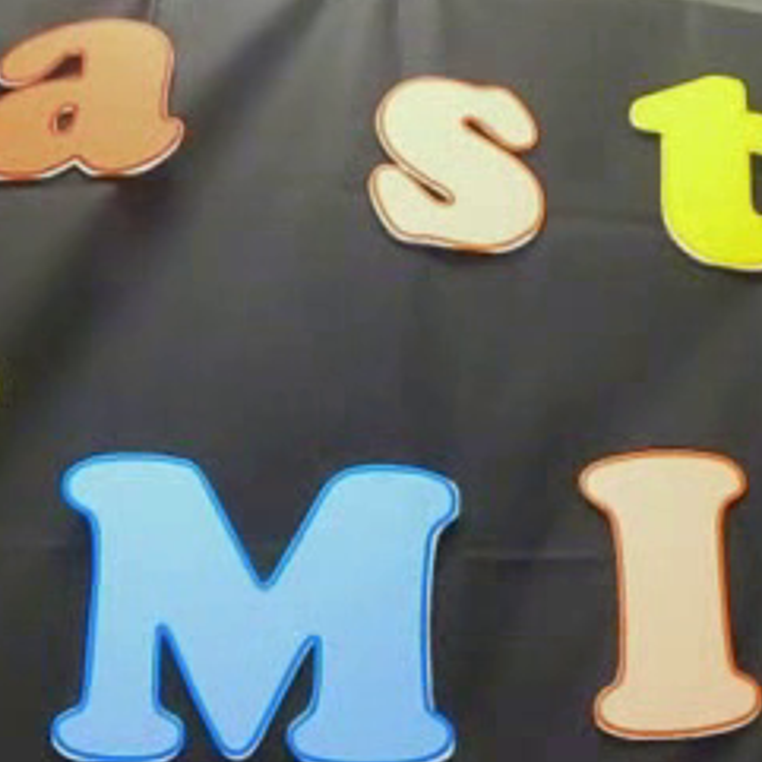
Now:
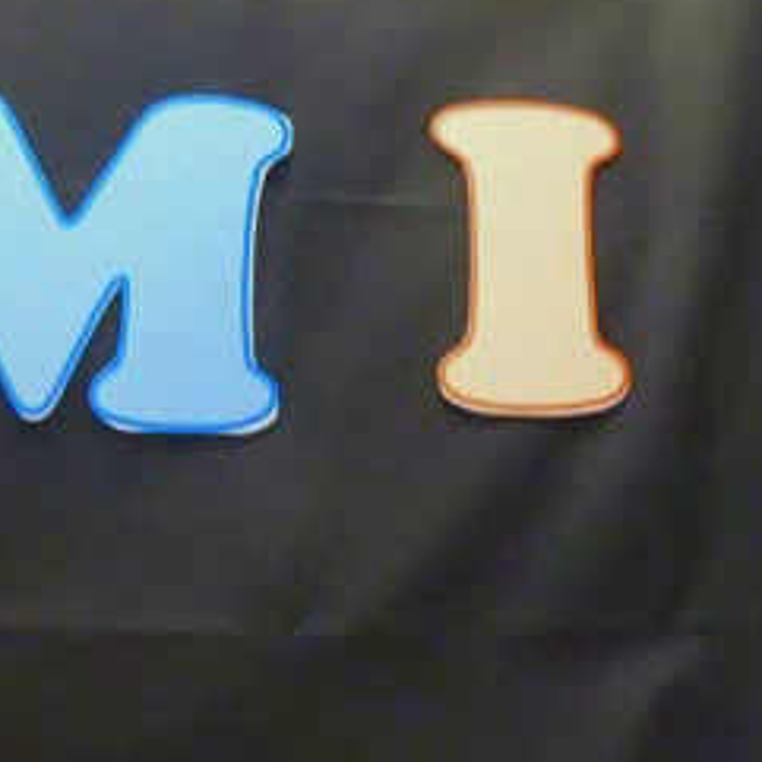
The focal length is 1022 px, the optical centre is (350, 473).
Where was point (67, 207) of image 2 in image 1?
[263, 571]
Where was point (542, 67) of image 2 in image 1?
[673, 409]
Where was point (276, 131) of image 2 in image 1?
[446, 497]
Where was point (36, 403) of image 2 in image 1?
[239, 745]
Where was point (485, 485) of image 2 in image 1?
out of view
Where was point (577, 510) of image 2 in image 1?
out of view
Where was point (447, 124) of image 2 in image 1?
[594, 478]
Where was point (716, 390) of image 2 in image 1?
out of view
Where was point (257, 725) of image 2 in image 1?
out of view
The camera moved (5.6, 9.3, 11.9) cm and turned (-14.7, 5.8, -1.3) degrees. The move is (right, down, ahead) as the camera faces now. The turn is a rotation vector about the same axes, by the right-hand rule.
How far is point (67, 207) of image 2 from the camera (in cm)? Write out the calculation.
Match in image 1: (263, 571)
Lens distortion: too large to triangulate
Estimated depth ≈ 73.0 cm
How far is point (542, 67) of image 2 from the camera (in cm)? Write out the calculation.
Match in image 1: (673, 409)
Lens distortion: too large to triangulate
Estimated depth ≈ 80.4 cm
